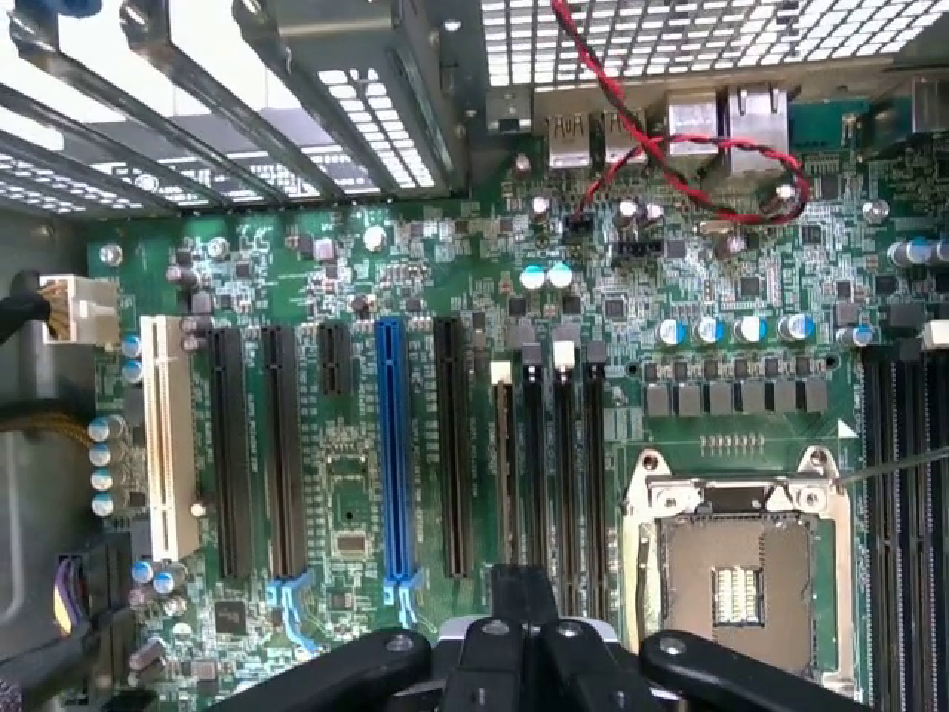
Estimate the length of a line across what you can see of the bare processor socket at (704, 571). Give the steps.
Actual size ~ 7.7 cm
Opposite edges: (624, 572), (851, 570)
Size in pixels = sqrt((851 - 624)**2 + (572 - 570)**2) = 227 px
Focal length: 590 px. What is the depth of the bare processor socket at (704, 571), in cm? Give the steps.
Depth = focal length * actual size / size in pixels = 590 * 7.7 / 227 = 20.0 cm
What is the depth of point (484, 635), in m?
0.096
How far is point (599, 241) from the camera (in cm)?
20.2
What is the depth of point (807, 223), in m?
0.197
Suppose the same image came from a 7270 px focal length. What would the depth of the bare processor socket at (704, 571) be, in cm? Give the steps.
Depth = focal length * actual size / size in pixels = 7270 * 7.7 / 227 = 246.6 cm
